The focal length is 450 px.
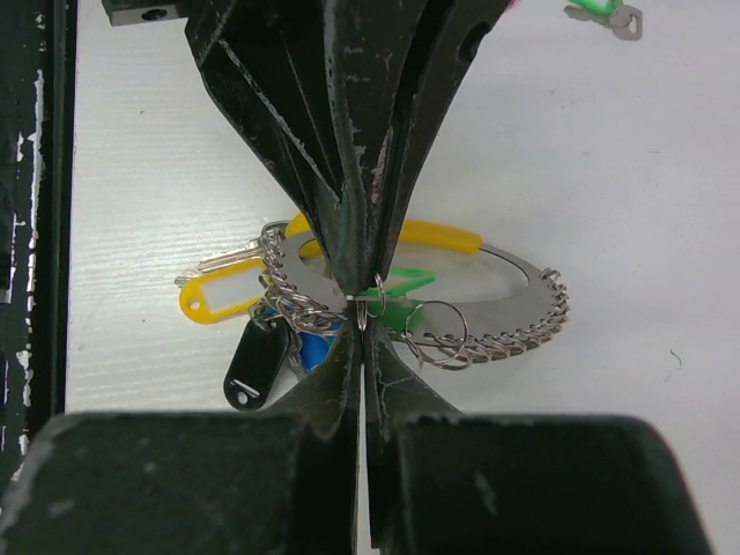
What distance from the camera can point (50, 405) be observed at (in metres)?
0.20

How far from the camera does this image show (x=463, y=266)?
236mm

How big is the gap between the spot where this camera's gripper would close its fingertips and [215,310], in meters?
0.10

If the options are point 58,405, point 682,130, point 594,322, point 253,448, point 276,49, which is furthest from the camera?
point 682,130

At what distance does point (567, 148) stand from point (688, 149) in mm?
80

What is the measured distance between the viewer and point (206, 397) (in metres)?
0.21

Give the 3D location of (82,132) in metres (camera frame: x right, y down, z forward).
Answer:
(-0.146, -0.074, 0.227)

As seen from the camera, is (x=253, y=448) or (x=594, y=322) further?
(x=594, y=322)

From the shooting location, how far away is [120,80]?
9.26 inches

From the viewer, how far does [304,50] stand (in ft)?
0.34

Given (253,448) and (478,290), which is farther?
(478,290)

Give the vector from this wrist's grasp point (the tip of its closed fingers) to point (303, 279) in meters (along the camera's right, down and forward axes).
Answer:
(-0.025, -0.017, 0.031)

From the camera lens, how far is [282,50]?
0.350ft

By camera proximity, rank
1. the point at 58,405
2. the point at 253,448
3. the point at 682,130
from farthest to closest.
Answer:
the point at 682,130 > the point at 58,405 > the point at 253,448

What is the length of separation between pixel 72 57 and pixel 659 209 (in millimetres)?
334

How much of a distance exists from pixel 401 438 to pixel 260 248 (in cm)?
19.3

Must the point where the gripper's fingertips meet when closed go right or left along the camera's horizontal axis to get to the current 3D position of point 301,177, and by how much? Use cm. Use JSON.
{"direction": "left", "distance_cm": 1.8}

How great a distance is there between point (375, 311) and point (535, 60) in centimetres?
21.1

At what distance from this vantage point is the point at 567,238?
24.7 cm

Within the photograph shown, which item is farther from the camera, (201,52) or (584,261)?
(584,261)

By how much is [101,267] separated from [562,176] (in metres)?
0.25

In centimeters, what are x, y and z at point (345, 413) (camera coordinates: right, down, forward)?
(-0.4, 2.2, 7.5)

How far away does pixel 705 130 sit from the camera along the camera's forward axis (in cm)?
27.6

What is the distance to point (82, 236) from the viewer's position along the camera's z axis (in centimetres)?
21.5

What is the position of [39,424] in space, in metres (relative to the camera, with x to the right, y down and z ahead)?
(-0.144, 0.064, 0.195)

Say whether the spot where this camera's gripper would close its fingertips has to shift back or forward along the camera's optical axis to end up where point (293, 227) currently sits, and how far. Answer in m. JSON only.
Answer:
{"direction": "forward", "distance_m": 0.071}

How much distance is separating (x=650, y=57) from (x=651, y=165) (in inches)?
3.02
